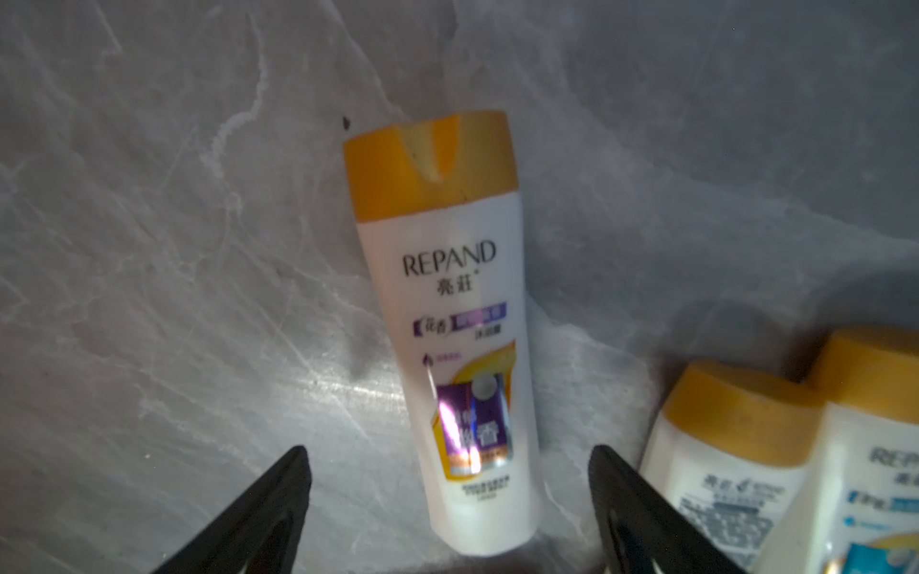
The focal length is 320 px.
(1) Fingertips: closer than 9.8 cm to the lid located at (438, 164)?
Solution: Yes
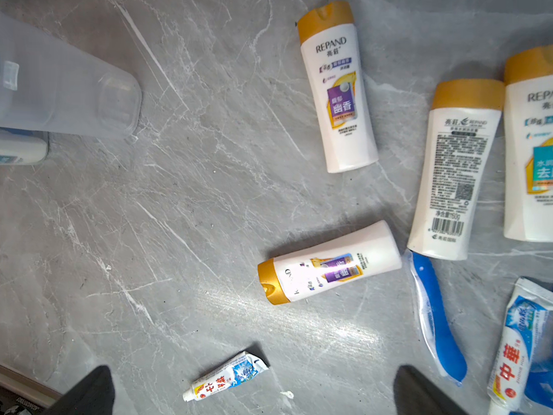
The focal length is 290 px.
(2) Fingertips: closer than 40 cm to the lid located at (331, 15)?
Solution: Yes
